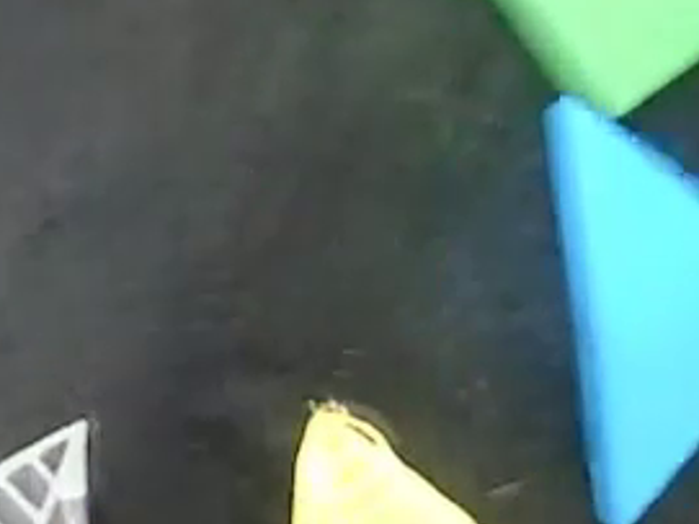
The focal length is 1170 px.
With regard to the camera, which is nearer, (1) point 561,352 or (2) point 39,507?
(2) point 39,507

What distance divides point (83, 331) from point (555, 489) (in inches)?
2.22

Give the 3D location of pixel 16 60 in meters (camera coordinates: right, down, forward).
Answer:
(-0.036, -0.022, 0.123)

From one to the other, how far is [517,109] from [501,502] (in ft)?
0.14

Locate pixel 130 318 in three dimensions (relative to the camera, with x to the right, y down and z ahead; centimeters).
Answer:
(-2.4, 0.6, 12.9)

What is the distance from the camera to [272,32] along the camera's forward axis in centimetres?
12.6

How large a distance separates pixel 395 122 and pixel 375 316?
0.02 metres

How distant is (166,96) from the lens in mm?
126

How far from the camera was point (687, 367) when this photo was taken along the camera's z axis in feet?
0.42

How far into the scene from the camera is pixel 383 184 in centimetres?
13.0

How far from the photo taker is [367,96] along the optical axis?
12.8 centimetres

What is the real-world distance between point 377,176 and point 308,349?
2.1 cm

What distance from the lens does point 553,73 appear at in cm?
13.0

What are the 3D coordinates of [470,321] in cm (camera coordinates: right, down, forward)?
(1.3, 0.7, 13.4)

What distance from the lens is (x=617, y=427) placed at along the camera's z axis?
0.13 meters

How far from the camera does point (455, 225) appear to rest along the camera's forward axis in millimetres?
132

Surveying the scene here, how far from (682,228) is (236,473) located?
54 millimetres

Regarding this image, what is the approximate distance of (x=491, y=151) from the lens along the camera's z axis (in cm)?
13.1
